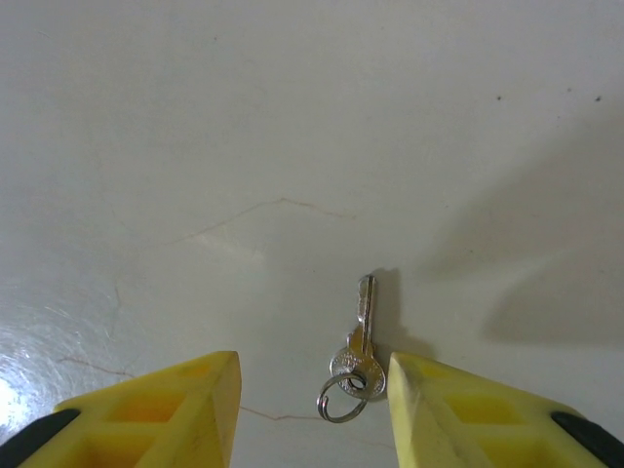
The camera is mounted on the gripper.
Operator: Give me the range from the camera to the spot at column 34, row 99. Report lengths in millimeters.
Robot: Roughly 111 millimeters.
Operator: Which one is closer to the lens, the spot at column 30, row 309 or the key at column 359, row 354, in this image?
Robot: Closer: the key at column 359, row 354
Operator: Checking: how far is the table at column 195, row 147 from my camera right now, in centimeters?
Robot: It's roughly 10.2 centimeters from the lens.
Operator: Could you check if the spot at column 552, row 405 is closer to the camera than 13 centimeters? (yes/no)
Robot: Yes.
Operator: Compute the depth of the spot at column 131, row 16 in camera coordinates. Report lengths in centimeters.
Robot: Roughly 9.8 centimeters.
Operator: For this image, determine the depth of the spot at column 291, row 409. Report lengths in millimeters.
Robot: Roughly 114 millimeters from the viewpoint.
